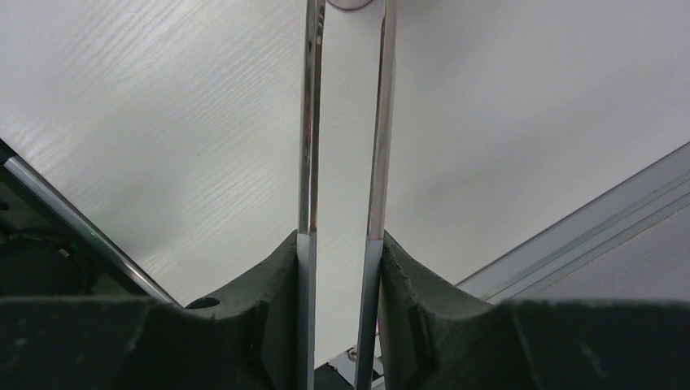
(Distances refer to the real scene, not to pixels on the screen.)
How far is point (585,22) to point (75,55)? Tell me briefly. Best guess: 33.3 centimetres.
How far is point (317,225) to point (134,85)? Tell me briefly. Best guess: 15.9 centimetres.
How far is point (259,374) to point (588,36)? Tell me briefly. Best guess: 27.9 centimetres.
